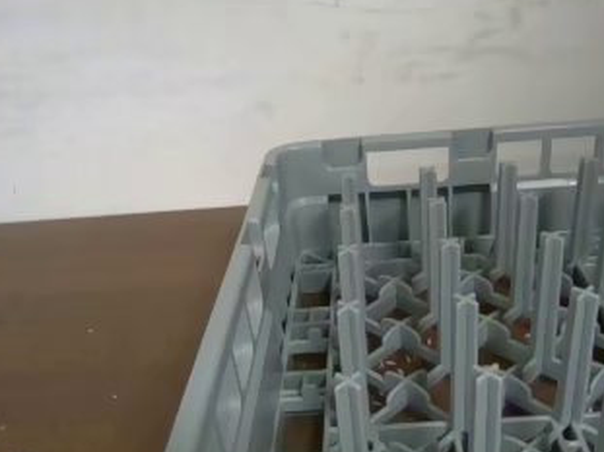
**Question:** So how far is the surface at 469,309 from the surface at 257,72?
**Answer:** 378 millimetres.

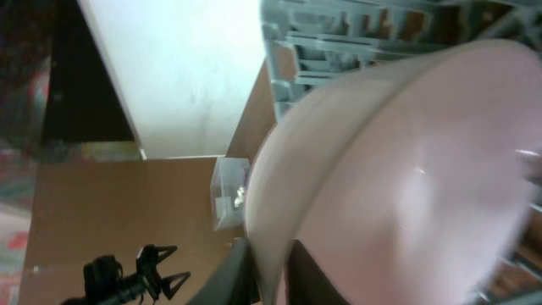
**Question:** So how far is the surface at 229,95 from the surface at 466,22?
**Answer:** 692 millimetres.

